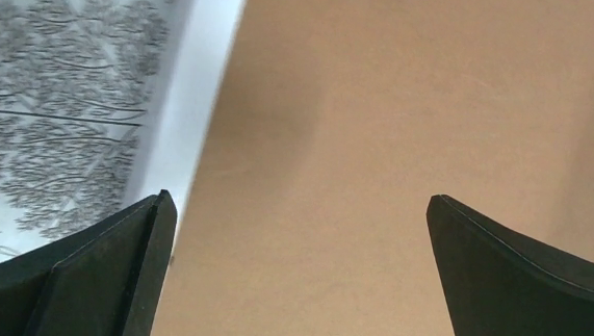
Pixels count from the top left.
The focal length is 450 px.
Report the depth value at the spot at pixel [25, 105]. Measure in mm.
About 161mm.

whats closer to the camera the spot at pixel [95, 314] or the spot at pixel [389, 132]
The spot at pixel [95, 314].

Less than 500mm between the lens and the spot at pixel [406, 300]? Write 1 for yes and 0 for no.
1

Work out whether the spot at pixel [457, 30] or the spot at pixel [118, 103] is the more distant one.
The spot at pixel [457, 30].

